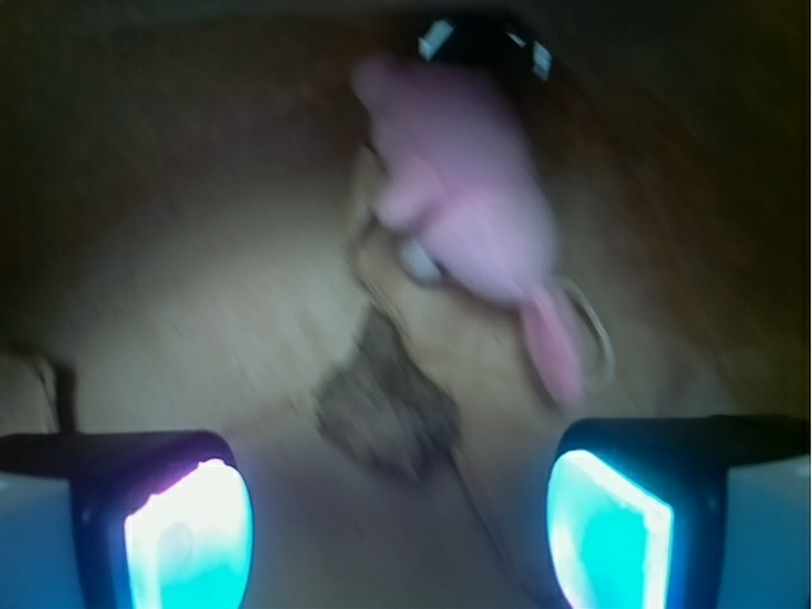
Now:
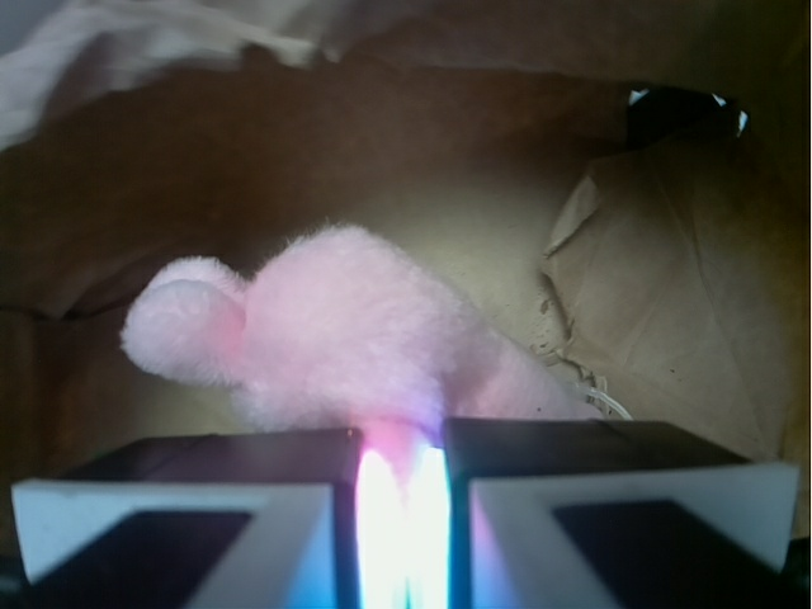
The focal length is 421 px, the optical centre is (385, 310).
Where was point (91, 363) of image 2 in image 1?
out of view
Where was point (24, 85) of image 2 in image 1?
out of view
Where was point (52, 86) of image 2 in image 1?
out of view
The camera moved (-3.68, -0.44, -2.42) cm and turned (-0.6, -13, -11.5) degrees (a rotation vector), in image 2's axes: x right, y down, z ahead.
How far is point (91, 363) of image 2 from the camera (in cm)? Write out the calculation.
Same point in image 1: out of view, so can't triangulate
Depth by eye ≈ 16.8 cm
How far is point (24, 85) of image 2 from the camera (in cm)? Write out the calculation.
Same point in image 1: out of view, so can't triangulate
Depth by eye ≈ 6.0 cm
